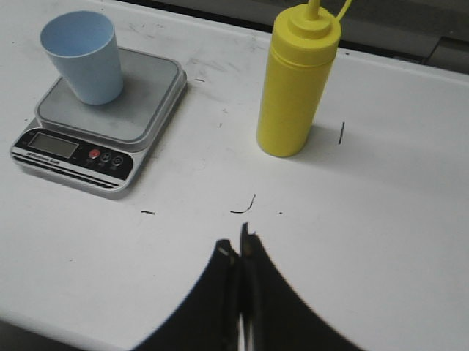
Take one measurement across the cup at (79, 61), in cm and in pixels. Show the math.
Physical size ≈ 6.8 cm
Edge pixels: (59, 73), (116, 41)
Size in the image = sqrt((116 - 59)^2 + (73 - 41)^2) = 65 px
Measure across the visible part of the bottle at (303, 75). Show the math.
Physical size ≈ 6.1 cm
Edge pixels: (266, 64), (326, 82)
Size in the image = sqrt((326 - 266)^2 + (82 - 64)^2) = 63 px
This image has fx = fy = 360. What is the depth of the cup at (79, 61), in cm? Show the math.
Depth = focal length * physical size / size in the image = 360 * 6.8 / 65 = 37.7 cm
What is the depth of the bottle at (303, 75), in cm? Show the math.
Depth = focal length * physical size / size in the image = 360 * 6.1 / 63 = 34.9 cm
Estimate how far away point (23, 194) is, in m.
0.41
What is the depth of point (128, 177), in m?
0.40
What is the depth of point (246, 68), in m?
0.53
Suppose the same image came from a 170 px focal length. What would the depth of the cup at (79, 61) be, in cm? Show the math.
Depth = focal length * physical size / size in the image = 170 * 6.8 / 65 = 17.8 cm
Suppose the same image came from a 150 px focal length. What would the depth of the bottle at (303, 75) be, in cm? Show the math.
Depth = focal length * physical size / size in the image = 150 * 6.1 / 63 = 14.5 cm
